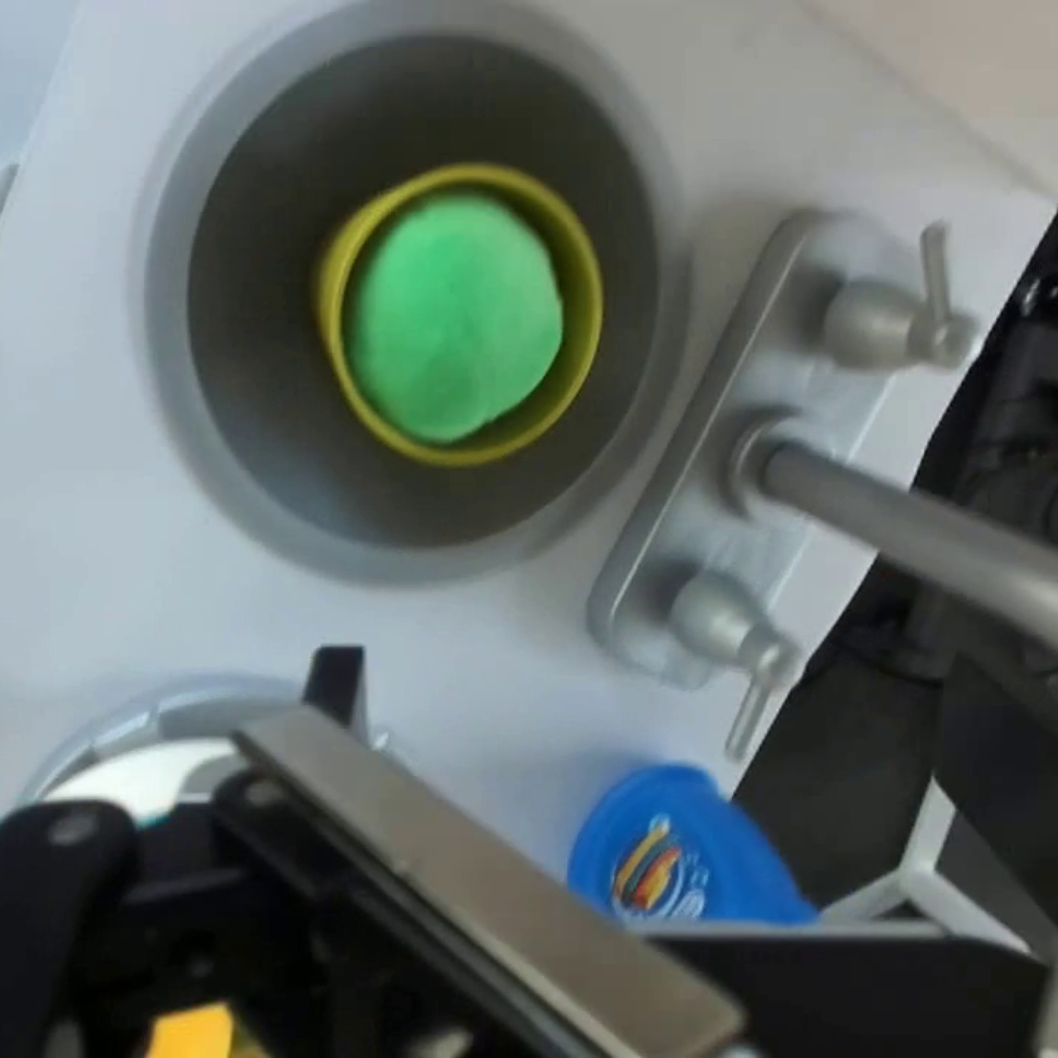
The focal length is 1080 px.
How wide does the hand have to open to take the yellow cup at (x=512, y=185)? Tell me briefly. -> Edge to edge, the yellow cup at (x=512, y=185) spans 79 mm.
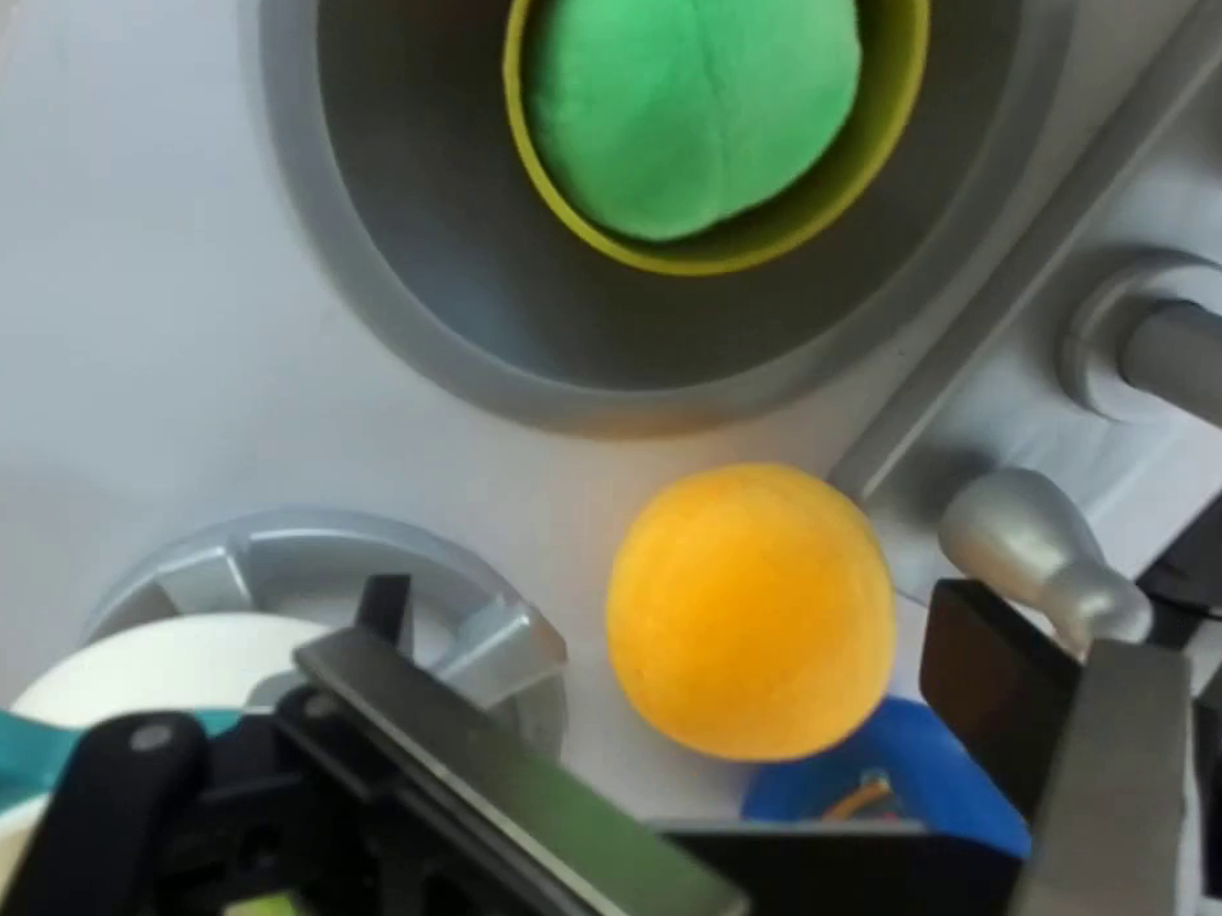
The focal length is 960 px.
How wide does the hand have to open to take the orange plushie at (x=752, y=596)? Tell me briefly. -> Edge to edge, the orange plushie at (x=752, y=596) spans 58 mm.
